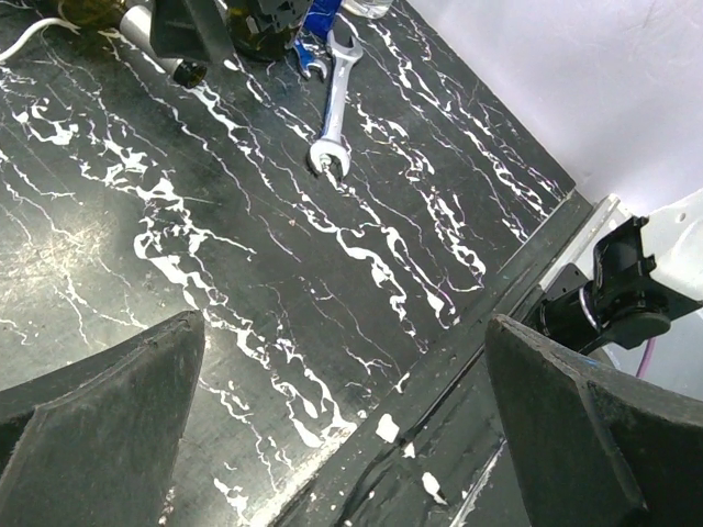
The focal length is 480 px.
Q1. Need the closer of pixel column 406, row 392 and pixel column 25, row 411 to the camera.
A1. pixel column 25, row 411

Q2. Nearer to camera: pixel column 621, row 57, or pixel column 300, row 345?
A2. pixel column 300, row 345

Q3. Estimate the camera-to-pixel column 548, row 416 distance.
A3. roughly 10cm

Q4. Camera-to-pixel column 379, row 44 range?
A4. roughly 61cm

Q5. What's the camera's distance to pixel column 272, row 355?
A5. roughly 36cm

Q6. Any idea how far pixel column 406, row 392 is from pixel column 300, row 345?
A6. roughly 10cm

